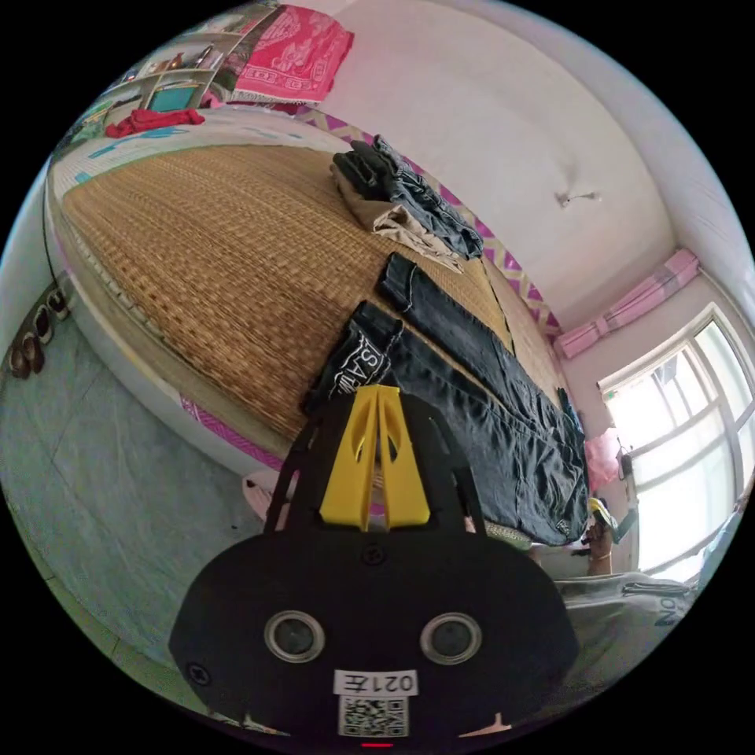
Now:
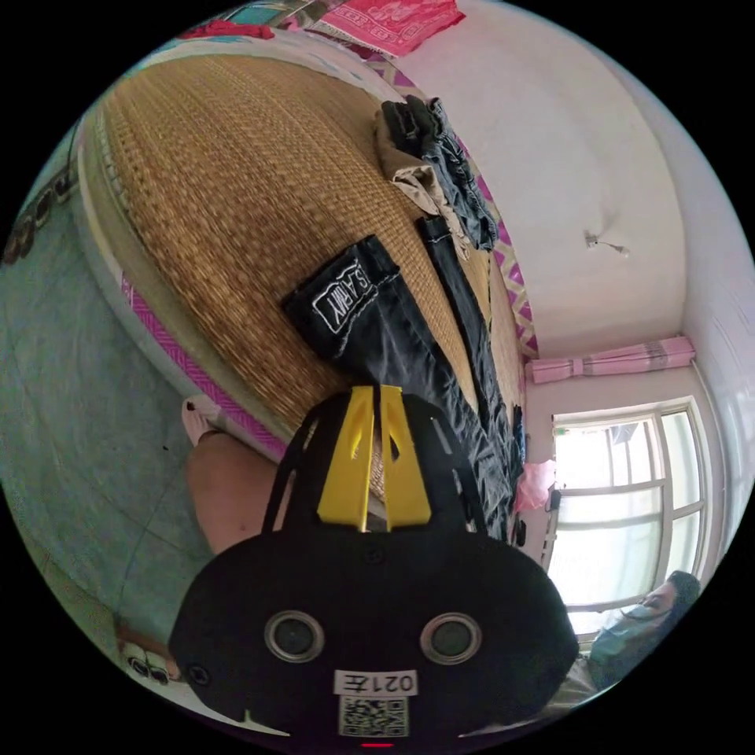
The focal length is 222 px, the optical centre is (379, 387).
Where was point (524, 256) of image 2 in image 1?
[511, 242]
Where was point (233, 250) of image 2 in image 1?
[275, 353]
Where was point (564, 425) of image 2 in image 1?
[611, 387]
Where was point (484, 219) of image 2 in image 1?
[464, 231]
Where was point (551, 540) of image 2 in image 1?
[635, 506]
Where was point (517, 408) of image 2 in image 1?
[560, 391]
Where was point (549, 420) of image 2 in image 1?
[595, 389]
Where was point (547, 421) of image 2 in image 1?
[594, 390]
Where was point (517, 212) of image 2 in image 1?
[488, 204]
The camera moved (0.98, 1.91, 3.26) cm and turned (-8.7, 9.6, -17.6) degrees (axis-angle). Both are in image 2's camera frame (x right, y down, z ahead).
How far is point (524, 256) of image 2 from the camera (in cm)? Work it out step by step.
Same point in image 1: (511, 242)
Lens distortion: too large to triangulate
Depth by eye: about 182.8 cm
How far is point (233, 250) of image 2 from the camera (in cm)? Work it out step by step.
Same point in image 1: (275, 353)
Lens distortion: too large to triangulate
Depth by eye: about 14.3 cm
